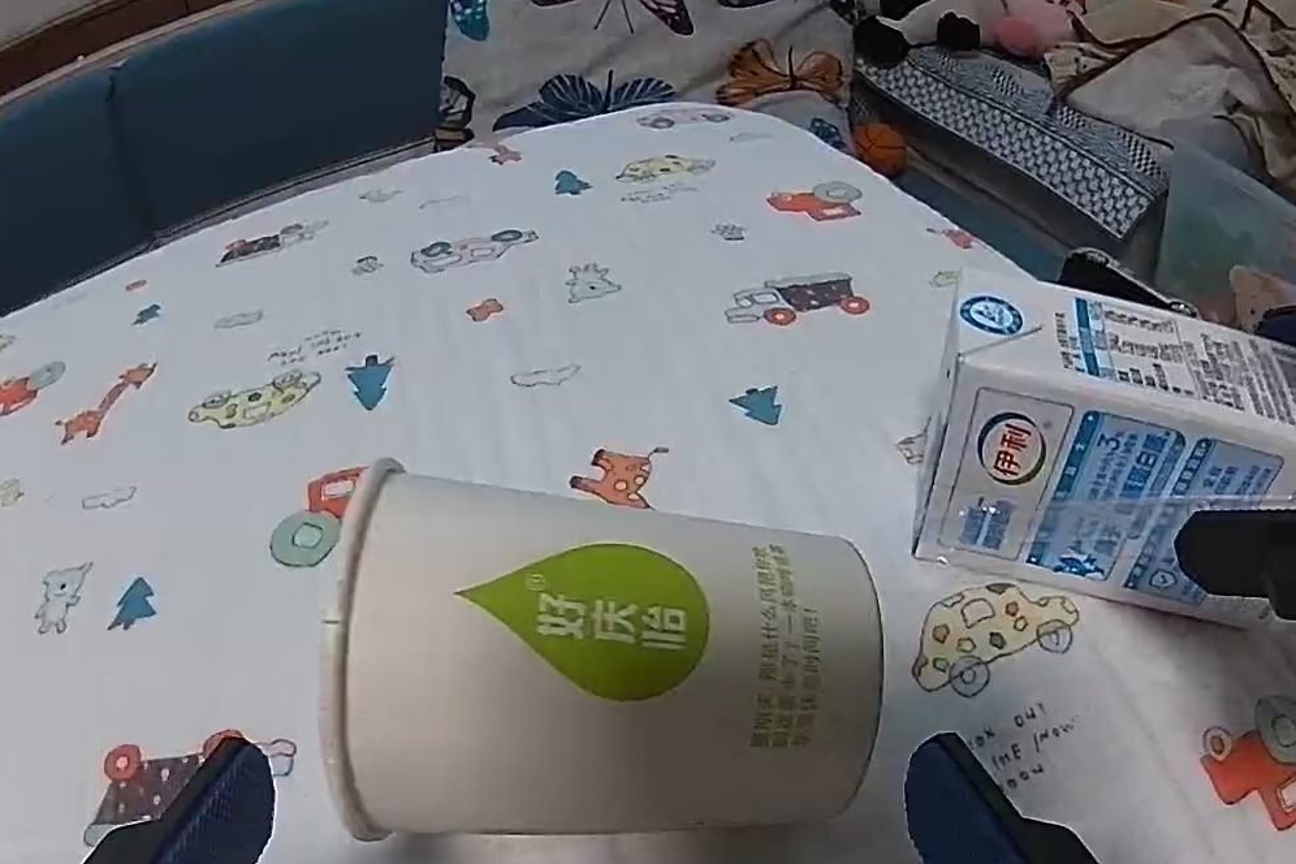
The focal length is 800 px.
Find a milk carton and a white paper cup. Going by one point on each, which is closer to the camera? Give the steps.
Milk carton: at (1088, 424), depth ≈ 14.1 cm
White paper cup: at (531, 659), depth ≈ 10.9 cm
Comparison: 10.9 < 14.1
Answer: white paper cup
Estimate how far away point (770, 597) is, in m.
0.12
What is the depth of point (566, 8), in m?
0.88
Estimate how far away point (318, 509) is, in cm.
22.4
